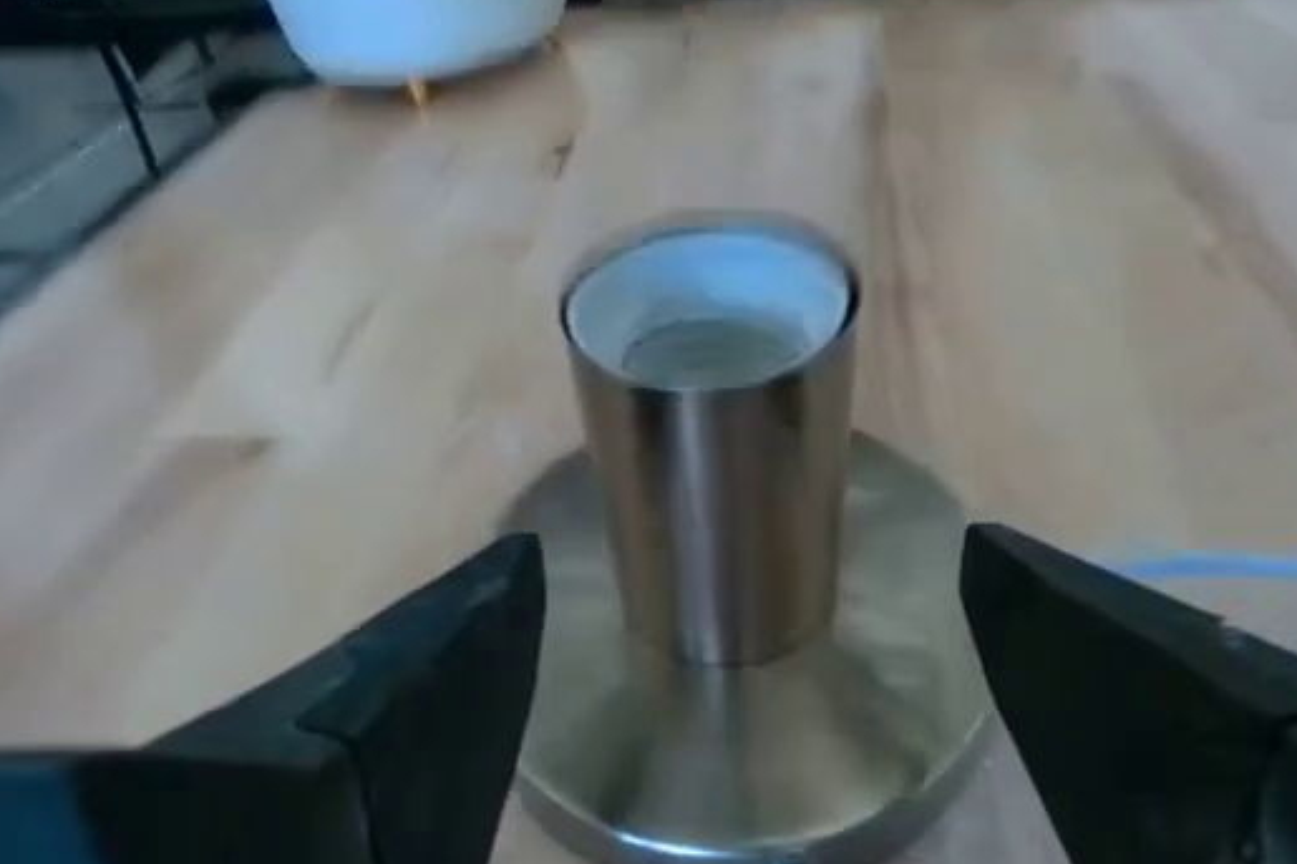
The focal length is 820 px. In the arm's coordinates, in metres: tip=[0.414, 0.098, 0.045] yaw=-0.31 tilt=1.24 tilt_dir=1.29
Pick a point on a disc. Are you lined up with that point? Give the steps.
Disc: at (719, 777)
Spot straight below the gripper: (777, 759)
Offset right in the image ≈ -0.010 m
Offset up in the image ≈ -0.002 m
Image right, in the arm's axes = (cos(yaw), sin(yaw)) = (cos(-0.31), sin(-0.31)) = (0.952, -0.305)
Image up, in the arm's axes = (-sin(yaw), cos(yaw)) = (0.305, 0.952)
Move = offset right × image right + offset up × image up = -0.010 × (0.952, -0.305) + (-0.002) × (0.305, 0.952) = (-0.010, 0.001) m
Goal = tip + move = (0.414, 0.098) + (-0.010, 0.001) = (0.404, 0.099) m
Distance to move = √((-0.010)² + 0.001²) = 0.010 m
Lined up (within 0.02 m)? 0.010 < 0.02, so yes
